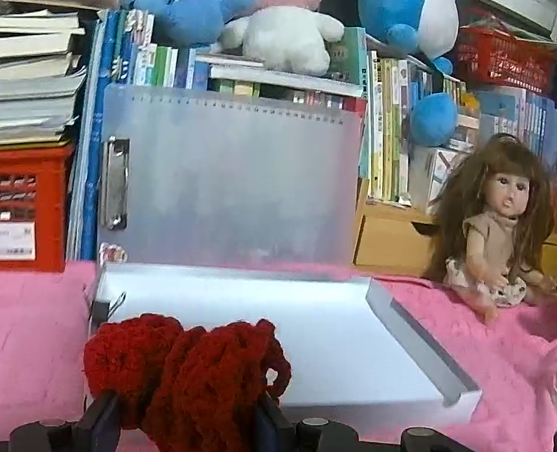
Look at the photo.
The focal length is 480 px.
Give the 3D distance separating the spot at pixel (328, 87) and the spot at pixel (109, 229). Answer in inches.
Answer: 12.8 inches
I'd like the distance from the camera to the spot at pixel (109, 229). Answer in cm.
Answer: 49.9 centimetres
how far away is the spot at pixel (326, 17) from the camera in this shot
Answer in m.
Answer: 0.644 metres
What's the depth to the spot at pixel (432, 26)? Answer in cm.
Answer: 67.2 centimetres
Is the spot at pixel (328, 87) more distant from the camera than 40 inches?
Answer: no
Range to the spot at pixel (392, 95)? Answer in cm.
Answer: 69.5 centimetres
